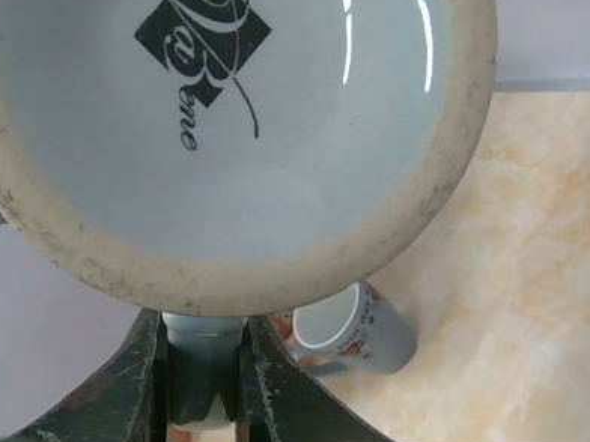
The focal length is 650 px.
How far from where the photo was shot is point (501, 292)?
0.514 m

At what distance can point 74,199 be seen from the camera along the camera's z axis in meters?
0.089

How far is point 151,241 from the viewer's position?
93 millimetres

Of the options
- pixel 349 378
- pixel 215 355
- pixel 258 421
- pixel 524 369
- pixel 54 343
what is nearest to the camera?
pixel 258 421

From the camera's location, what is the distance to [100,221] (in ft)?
0.298

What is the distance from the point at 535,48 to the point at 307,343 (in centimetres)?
32.4

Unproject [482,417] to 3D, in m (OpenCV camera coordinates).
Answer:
(0.130, 0.138, 0.471)

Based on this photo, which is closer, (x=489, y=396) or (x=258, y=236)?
(x=258, y=236)

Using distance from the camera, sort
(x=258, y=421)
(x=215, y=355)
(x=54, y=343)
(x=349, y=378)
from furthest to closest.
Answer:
1. (x=54, y=343)
2. (x=349, y=378)
3. (x=215, y=355)
4. (x=258, y=421)

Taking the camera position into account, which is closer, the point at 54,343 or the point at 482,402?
the point at 482,402

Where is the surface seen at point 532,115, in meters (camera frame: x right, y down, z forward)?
(0.204, -0.092, 0.588)

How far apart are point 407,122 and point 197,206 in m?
0.033

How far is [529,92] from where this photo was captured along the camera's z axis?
1.995 feet

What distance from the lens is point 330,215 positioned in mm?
97

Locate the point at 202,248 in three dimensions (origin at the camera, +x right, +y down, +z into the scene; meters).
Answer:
(-0.014, 0.004, 0.094)

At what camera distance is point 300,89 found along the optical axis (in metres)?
0.099

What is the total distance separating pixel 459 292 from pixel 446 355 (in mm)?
54

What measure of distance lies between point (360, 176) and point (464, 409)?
42.7 cm

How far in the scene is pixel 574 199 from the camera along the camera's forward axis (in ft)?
1.680

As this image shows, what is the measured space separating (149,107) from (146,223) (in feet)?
0.056

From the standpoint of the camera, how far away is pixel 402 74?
98 millimetres
